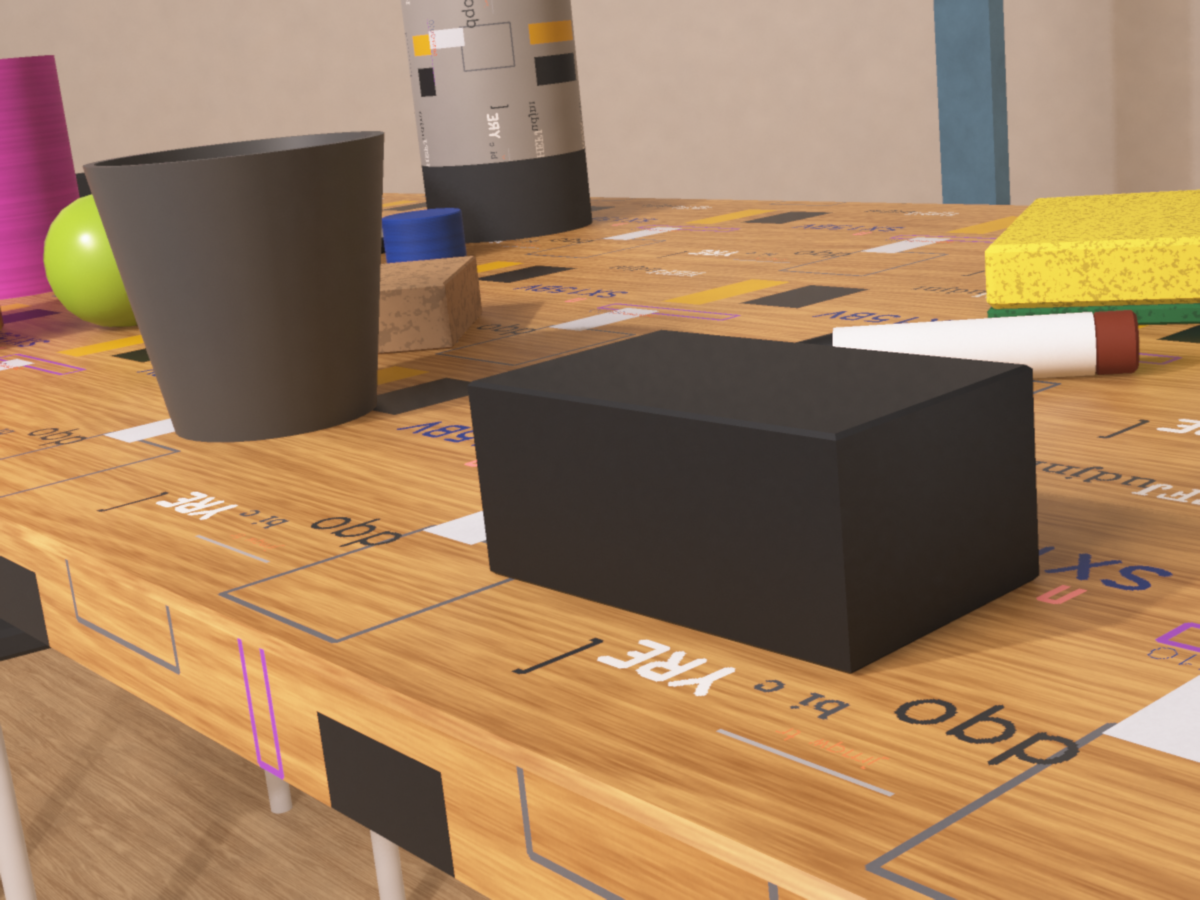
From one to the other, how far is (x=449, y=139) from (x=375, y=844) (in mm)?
1143

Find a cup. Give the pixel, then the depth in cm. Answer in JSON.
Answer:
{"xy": [253, 278], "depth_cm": 43.1}

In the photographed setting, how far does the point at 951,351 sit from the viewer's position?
1.393 feet

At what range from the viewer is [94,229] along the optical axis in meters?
0.647

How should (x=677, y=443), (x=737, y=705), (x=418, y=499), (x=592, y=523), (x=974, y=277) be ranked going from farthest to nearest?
(x=974, y=277) → (x=418, y=499) → (x=592, y=523) → (x=677, y=443) → (x=737, y=705)

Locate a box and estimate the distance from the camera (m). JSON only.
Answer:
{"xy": [764, 487], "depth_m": 0.255}

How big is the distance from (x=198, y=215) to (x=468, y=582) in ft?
0.528

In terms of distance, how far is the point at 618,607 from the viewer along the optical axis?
290mm

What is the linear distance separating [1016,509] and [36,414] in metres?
0.347

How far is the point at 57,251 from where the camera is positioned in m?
0.652

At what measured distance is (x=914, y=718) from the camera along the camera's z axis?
0.235m

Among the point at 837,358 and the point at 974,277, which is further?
the point at 974,277

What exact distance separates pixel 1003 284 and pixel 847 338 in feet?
0.278

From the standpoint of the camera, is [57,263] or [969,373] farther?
[57,263]

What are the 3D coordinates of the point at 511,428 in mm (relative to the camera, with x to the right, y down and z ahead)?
(-16, -4, 300)

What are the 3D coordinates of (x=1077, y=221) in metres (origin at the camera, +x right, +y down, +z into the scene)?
(0.153, -0.073, 0.523)

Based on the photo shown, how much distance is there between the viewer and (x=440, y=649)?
0.919 feet

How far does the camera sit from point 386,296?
0.552 meters

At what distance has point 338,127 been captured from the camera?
3321 millimetres
